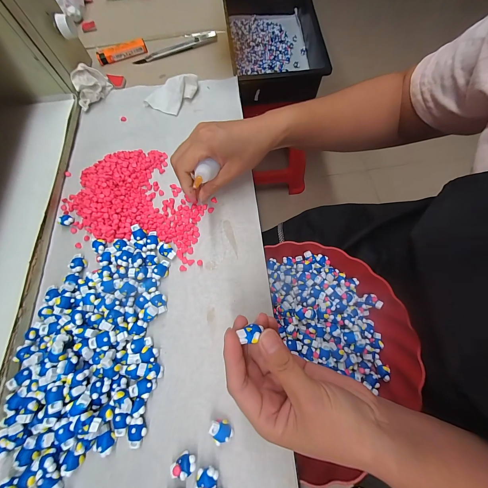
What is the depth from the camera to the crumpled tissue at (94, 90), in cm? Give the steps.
Edges: (78, 64), (104, 98)
Physical span parallel to the image plane ≈ 6.3 cm
Apparent span = √((104 - 78)² + (98 - 64)²) = 43 px
Focal length ≈ 230 px
Distance = focal length · physical span / apparent span = 230 · 6.3 / 43 = 33.7 cm
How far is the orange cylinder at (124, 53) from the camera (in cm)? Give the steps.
Edges: (97, 58), (146, 45)
Physical span parallel to the image plane ≈ 8.4 cm
Apparent span = √((146 - 97)² + (58 - 45)²) = 51 px
Distance = focal length · physical span / apparent span = 230 · 8.4 / 51 = 37.9 cm
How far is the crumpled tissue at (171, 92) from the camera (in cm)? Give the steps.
Edges: (157, 110), (194, 74)
Physical span parallel to the image plane ≈ 7.5 cm
Apparent span = √((194 - 157)² + (110 - 74)²) = 52 px
Distance = focal length · physical span / apparent span = 230 · 7.5 / 52 = 33.2 cm
